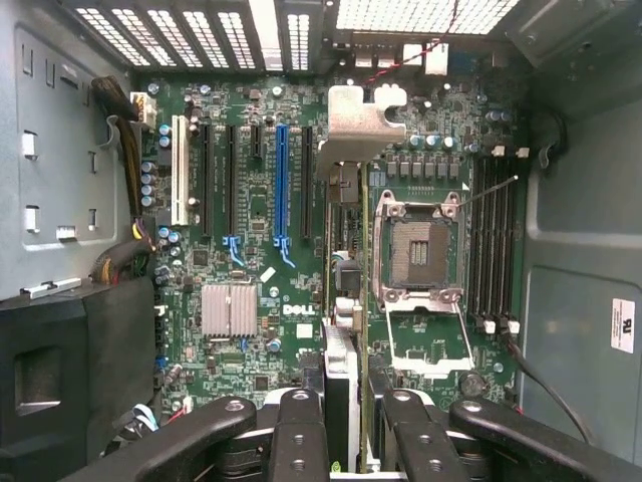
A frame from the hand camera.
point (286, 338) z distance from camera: 33.2 centimeters.
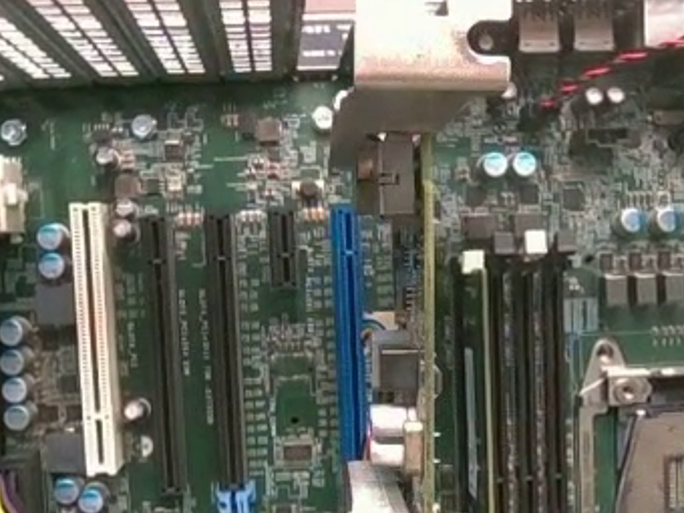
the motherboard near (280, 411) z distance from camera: 26.2 centimeters.
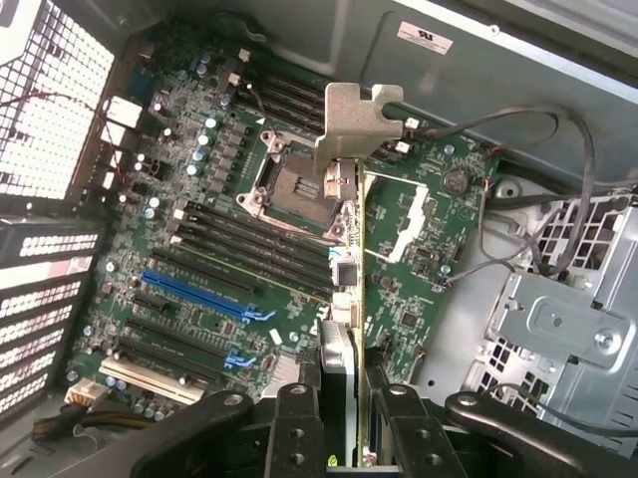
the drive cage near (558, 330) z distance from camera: 25.8 centimeters.
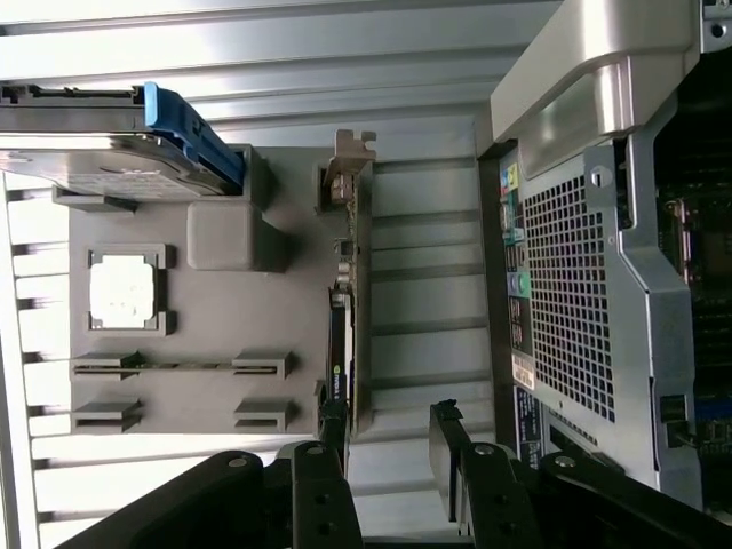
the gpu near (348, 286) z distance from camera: 25.9 centimeters.
